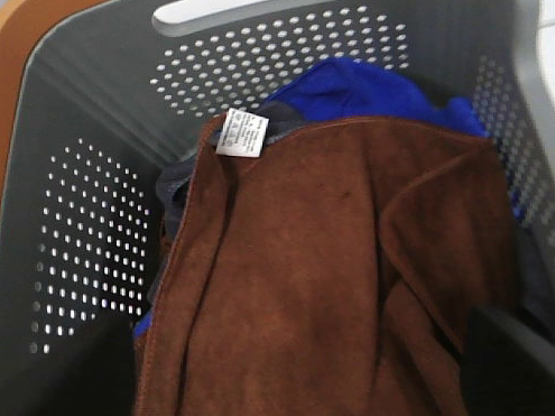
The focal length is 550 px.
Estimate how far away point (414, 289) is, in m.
0.270
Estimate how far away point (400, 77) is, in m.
0.377
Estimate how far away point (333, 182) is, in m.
0.318
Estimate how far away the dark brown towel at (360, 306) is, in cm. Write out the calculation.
Actual size ~ 18.5 cm
Edge pixels: (155, 306), (516, 306)
Size in pixels = 516 - 155 = 361 px
Depth = focal length * actual size / size in pixels = 550 * 18.5 / 361 = 28.2 cm
